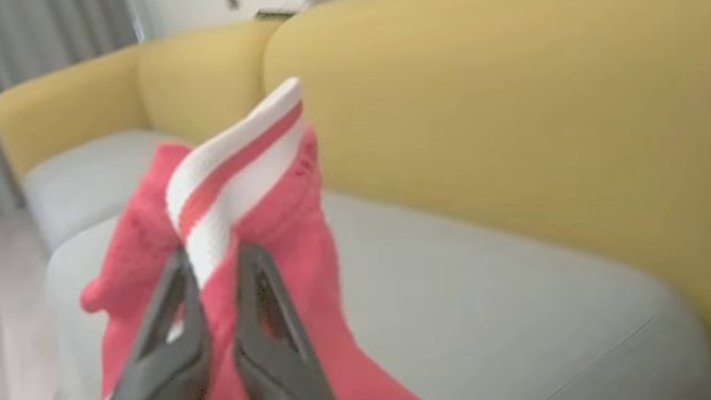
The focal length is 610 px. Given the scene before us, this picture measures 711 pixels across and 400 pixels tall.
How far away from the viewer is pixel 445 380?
2.089ft

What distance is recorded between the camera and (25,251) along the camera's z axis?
7.799 feet

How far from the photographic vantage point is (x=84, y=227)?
1.501m

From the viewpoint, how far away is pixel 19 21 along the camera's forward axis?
116.55 inches

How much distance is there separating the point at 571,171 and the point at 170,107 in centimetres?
167.2

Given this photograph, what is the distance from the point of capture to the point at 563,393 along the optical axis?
63.9 centimetres

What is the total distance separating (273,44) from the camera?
1.489 metres

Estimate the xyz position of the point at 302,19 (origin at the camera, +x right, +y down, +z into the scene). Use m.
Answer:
(-0.124, -0.417, 1.426)

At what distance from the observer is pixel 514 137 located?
3.058 ft

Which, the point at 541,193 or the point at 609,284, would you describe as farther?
the point at 541,193

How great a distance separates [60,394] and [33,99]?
4.954 feet

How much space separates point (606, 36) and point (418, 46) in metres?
0.331

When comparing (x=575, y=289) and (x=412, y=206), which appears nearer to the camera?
(x=575, y=289)

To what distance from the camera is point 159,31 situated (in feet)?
9.821

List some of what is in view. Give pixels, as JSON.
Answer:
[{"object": "garment", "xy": [293, 261]}]

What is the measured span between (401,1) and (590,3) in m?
0.403

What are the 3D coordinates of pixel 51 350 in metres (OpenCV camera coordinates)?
(-0.836, 0.423, 1.558)

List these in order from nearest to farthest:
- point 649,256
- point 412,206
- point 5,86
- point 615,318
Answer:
point 615,318, point 649,256, point 412,206, point 5,86
